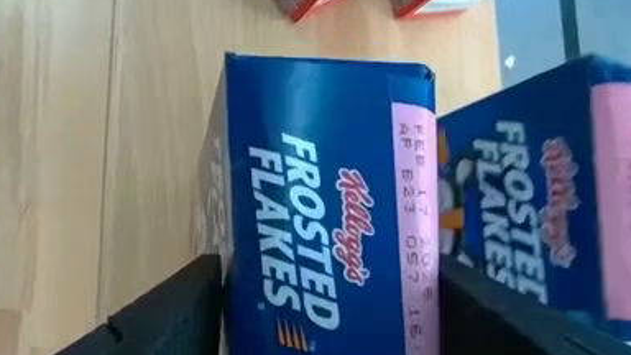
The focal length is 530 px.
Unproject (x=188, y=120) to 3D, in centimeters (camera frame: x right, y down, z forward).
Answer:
(-5.2, -2.3, 21.2)

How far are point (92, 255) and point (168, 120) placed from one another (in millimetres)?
156

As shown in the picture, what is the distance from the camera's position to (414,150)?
94 millimetres

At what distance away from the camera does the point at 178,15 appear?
21.7cm

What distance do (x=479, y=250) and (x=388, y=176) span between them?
0.069 meters

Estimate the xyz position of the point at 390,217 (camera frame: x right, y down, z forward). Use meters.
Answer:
(0.012, 0.007, 0.090)

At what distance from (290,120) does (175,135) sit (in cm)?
12.9

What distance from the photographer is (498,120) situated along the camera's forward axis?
14.6cm

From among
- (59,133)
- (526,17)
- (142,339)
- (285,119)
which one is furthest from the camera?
(526,17)

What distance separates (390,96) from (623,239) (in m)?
0.068

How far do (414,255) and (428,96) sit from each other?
0.094 feet

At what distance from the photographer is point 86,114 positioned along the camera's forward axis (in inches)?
13.16

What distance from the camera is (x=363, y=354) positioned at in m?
0.085

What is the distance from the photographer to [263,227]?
0.282ft

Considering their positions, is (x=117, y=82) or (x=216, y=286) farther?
(x=117, y=82)

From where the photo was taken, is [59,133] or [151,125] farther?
[59,133]

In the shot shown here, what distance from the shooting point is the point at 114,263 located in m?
0.191

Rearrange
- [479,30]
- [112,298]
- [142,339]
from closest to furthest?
[142,339] → [112,298] → [479,30]

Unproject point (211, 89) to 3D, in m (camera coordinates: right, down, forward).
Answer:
(-0.043, -0.036, 0.218)

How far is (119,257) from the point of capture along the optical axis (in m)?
0.192

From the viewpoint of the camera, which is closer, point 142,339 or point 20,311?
point 142,339

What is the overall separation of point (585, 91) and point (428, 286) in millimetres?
70

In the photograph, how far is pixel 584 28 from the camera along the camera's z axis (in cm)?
192.5
